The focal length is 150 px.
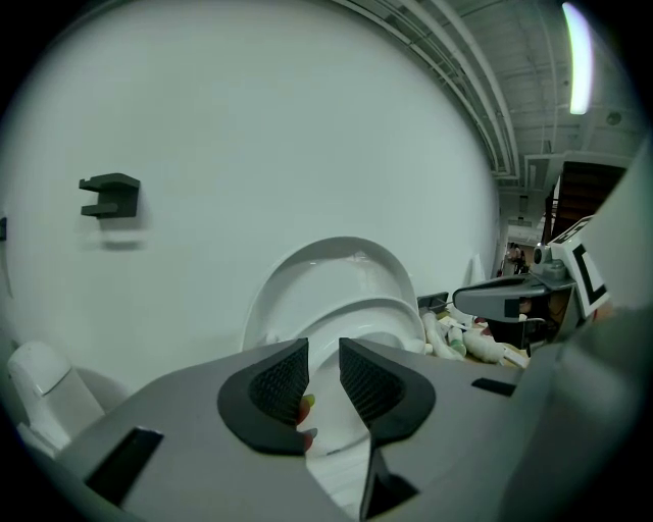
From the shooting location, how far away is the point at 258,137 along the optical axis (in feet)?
1.121

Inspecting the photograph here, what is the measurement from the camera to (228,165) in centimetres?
32.7

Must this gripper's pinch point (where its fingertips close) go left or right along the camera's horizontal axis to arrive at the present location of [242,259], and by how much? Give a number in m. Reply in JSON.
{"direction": "left", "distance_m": 0.238}

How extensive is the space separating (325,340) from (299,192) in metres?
0.402

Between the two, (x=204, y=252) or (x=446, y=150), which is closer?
(x=204, y=252)

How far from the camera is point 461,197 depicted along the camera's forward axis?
3.166ft

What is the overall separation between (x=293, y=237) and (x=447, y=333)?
647mm

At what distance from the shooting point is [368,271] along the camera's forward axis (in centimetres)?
29.3

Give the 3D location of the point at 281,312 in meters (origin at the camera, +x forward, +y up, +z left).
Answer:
(0.228, -0.078, 0.070)

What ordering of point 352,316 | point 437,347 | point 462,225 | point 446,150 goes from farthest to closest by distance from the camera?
point 462,225
point 446,150
point 437,347
point 352,316

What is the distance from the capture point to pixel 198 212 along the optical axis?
318 millimetres

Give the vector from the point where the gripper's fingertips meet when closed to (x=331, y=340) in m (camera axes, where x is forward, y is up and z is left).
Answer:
(0.072, -0.045, 0.002)

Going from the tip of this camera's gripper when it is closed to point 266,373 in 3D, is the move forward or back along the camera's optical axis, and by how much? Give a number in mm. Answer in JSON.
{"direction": "back", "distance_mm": 45}

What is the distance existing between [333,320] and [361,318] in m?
0.042

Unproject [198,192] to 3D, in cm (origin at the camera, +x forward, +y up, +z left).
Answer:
(30.8, 18.2, 32.8)

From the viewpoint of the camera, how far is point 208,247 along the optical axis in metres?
0.346

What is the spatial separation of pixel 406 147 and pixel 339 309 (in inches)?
32.75

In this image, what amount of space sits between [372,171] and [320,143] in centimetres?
22.8

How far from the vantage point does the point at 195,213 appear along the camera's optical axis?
0.315 m

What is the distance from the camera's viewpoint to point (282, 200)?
1.351ft

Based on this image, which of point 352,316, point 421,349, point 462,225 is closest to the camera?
point 352,316

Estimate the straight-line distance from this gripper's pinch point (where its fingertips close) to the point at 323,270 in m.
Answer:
0.153

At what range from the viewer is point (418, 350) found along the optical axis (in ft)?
0.789

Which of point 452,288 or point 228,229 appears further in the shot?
point 452,288

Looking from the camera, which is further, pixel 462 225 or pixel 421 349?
pixel 462 225

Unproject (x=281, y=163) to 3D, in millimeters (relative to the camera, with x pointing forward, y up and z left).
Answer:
(387, 285, 129)

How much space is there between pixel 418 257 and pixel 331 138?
0.700 meters
